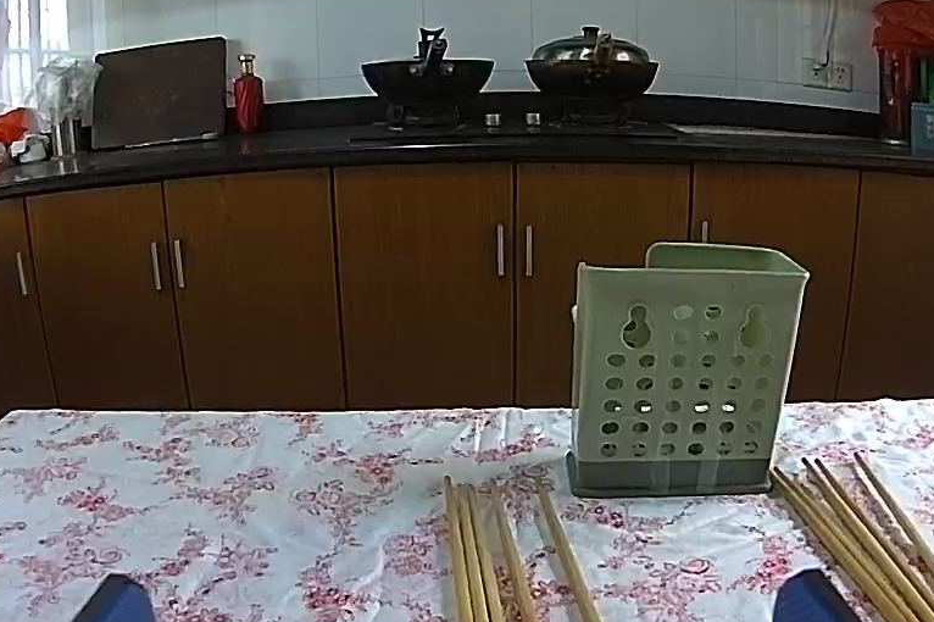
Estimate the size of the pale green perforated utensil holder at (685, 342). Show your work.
Real size ≈ 15.8 cm
Edges: (682, 494), (693, 243)
Apparent size = √((693 - 682)² + (494 - 243)²) = 251 px
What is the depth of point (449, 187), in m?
1.533
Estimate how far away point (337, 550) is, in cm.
40.4
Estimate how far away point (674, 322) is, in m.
0.410
